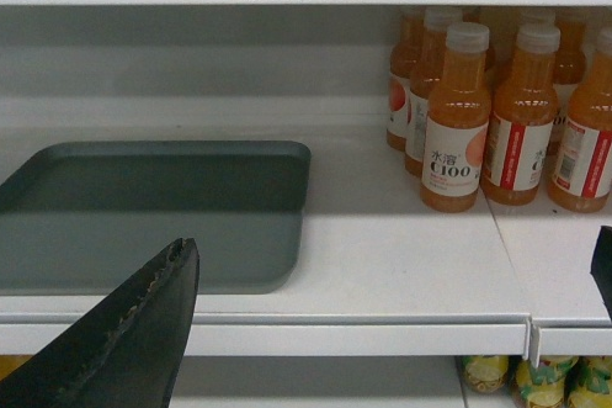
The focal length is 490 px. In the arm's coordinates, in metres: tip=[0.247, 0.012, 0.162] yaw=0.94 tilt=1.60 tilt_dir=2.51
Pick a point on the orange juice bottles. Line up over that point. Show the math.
Orange juice bottles: pixel (527, 125)
Going straight down, the gripper lands: below the picture
Error right in the picture ~ 0.160 m
Error up in the picture ~ 0.359 m
Picture right, in the arm's axes = (cos(yaw), sin(yaw)) = (cos(0.94), sin(0.94)) = (0.590, 0.808)
Picture up, in the arm's axes = (-sin(yaw), cos(yaw)) = (-0.808, 0.590)
Move = error right * picture right + error up * picture up = 0.160 * (0.590, 0.808) + 0.359 * (-0.808, 0.590) = (-0.196, 0.341) m
Goal = tip + move = (0.247, 0.012) + (-0.196, 0.341) = (0.051, 0.353) m
Length of the move = sqrt((-0.196)**2 + 0.341**2) = 0.393 m
Already lined up (within 0.02 m)? 0.393 >= 0.02, so no
